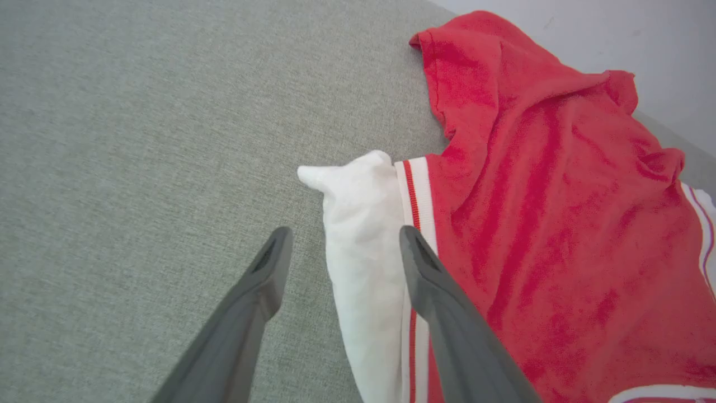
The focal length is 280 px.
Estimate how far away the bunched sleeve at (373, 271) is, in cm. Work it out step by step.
Physical size ≈ 10.5 cm
Opposite edges: (344, 165), (401, 370)
Size in the image = √((401 - 344)² + (370 - 165)²) = 213 px
Depth = focal length × physical size / size in the image = 280 × 10.5 / 213 = 13.8 cm
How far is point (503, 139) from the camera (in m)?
0.19
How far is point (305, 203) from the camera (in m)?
0.16
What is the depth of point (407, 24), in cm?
26.3
